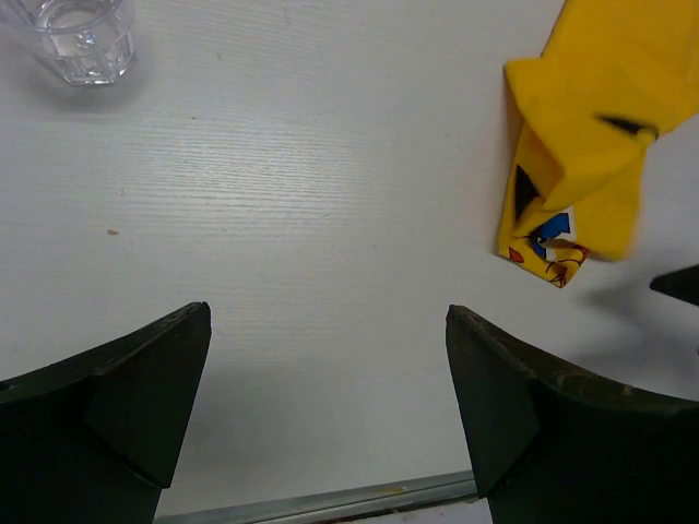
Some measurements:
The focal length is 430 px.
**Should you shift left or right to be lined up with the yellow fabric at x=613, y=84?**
Confirmed: right.

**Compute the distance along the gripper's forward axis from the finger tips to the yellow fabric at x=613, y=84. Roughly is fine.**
34 centimeters from the fingertips.

